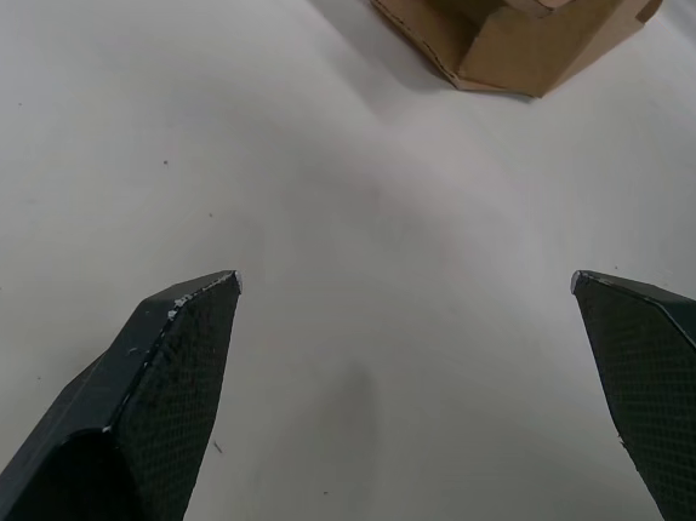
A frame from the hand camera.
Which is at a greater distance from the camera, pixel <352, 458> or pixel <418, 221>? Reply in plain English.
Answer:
Comparing pixel <418, 221> and pixel <352, 458>, the more distant object is pixel <418, 221>.
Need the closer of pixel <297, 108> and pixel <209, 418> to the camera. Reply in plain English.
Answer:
Pixel <297, 108> and pixel <209, 418> differ in depth, and the closer of them is pixel <209, 418>.
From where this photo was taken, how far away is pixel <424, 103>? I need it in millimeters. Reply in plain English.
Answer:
The range from the camera to pixel <424, 103> is 179 mm.
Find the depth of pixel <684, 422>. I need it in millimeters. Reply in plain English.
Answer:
The range from the camera to pixel <684, 422> is 65 mm.
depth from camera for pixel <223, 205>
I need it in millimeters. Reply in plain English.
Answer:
The camera is separated from pixel <223, 205> by 132 mm.
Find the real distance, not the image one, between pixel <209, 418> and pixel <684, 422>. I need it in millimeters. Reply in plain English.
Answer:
distance from pixel <209, 418> to pixel <684, 422> is roughly 77 mm
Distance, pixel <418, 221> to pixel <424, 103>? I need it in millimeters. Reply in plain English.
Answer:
Pixel <418, 221> and pixel <424, 103> are 54 mm apart.
